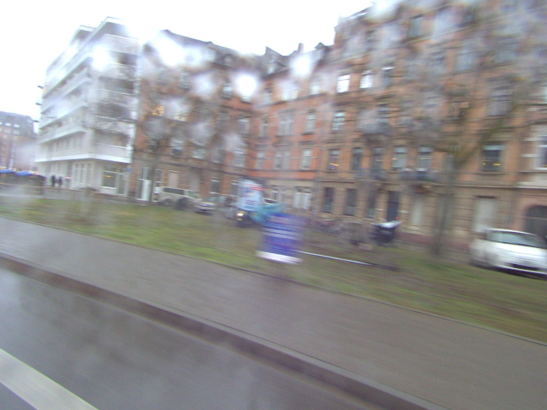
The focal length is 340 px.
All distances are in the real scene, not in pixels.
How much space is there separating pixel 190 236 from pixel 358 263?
5.48 m

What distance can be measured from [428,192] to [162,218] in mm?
19065

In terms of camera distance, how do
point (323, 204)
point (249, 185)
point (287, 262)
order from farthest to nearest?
point (323, 204)
point (249, 185)
point (287, 262)

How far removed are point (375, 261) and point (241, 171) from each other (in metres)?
31.3

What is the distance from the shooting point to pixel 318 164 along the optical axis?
33008mm

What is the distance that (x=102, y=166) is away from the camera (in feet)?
122

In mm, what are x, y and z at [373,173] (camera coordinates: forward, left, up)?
(27771, -8149, 2509)

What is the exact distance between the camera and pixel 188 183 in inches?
1515

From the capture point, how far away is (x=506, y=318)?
18.4 ft

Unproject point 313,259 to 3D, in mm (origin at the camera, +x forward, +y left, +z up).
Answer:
(9439, -1123, -1464)

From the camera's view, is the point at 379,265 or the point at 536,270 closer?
the point at 379,265

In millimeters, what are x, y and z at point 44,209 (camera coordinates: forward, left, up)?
(14339, 9822, -186)

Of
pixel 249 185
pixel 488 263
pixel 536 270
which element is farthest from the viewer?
pixel 249 185

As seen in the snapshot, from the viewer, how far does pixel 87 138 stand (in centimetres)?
3835

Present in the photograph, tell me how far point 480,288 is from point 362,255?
11.9 feet

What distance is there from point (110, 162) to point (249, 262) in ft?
115

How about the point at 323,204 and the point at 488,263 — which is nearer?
the point at 488,263

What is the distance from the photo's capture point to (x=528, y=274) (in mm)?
10625

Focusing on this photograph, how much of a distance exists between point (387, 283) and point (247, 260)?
3.22 meters

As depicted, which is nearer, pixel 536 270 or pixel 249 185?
pixel 536 270

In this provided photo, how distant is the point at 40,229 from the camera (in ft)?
30.4

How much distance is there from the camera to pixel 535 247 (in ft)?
36.0

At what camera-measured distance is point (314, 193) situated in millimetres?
32965
